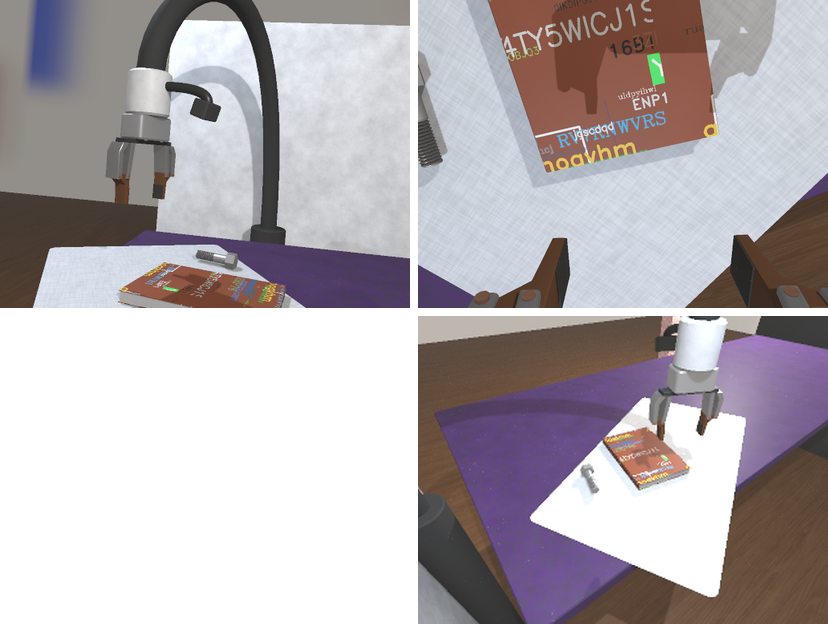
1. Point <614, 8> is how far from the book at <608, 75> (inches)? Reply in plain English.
Close to 1.7 in.
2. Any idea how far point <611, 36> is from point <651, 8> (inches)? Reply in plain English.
The distance is about 1.2 in.
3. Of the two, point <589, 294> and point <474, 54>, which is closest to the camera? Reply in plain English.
The closer one is point <474, 54>.
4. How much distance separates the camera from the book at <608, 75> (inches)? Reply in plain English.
I'd say 8.7 in.
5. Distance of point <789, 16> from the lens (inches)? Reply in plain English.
Its depth is about 8.7 in.
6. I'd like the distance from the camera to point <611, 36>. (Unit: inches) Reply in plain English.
It's about 8.4 in away.
